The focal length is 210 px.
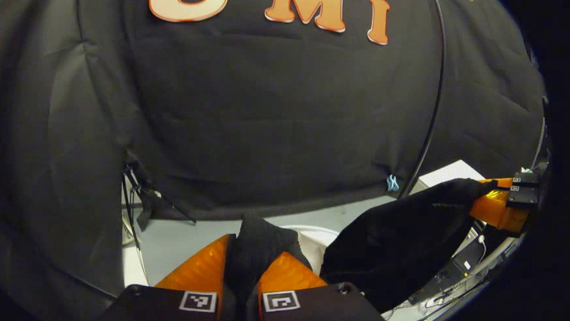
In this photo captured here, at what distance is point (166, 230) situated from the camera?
840mm

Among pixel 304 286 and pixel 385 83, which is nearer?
pixel 304 286

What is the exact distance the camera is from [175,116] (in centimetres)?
67.8

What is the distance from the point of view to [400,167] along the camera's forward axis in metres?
1.111

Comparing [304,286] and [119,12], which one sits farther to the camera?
[119,12]

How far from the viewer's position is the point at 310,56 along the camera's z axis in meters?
0.675

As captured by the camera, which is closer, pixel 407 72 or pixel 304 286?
pixel 304 286

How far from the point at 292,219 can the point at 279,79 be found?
791 mm

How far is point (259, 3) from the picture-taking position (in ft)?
1.657

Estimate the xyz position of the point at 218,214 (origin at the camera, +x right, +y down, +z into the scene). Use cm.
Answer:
(-32.6, 31.7, 98.3)

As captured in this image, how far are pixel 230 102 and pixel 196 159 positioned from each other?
30.9 centimetres

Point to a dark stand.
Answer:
(142, 196)

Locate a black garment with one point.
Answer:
[396, 236]

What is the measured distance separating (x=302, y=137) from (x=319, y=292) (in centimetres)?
81.7

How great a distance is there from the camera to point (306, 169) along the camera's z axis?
0.982m

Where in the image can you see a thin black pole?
(439,86)

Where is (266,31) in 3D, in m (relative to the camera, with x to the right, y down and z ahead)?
(-0.040, -0.492, 0.580)

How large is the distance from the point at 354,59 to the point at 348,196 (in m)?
0.811

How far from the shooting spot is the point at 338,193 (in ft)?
3.756

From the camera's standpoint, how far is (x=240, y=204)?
101.5 centimetres
